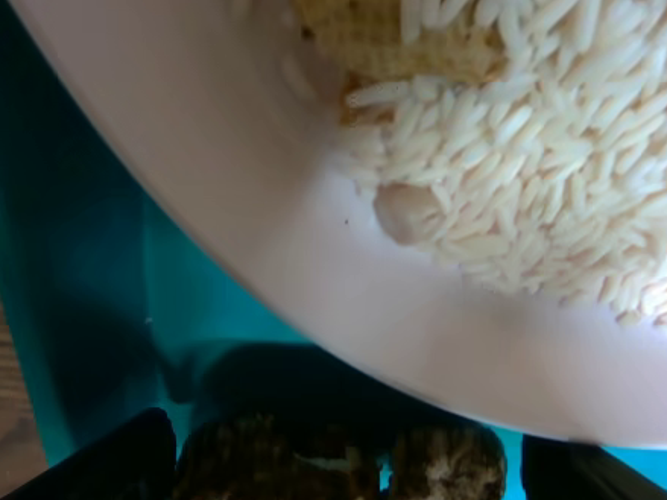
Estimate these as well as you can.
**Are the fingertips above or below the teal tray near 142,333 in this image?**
below

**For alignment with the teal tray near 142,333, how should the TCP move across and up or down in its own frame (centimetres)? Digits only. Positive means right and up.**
(-3.8, 2.0)

